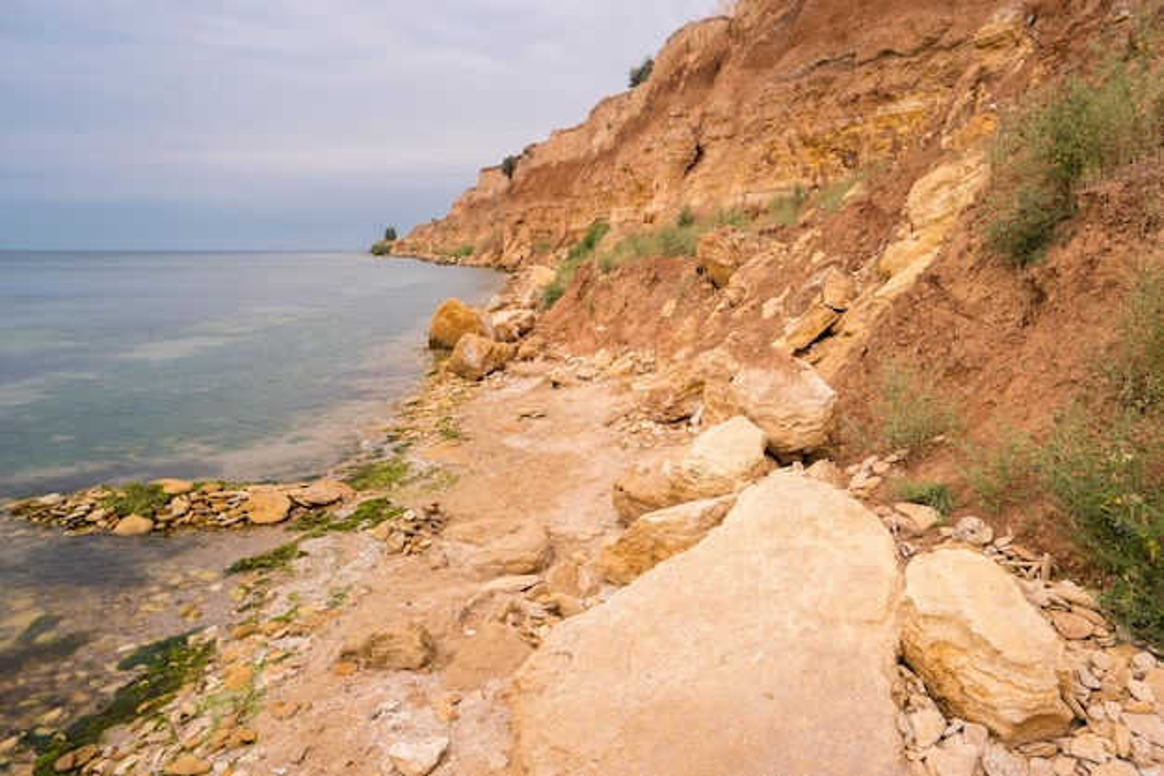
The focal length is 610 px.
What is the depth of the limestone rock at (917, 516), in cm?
407.4
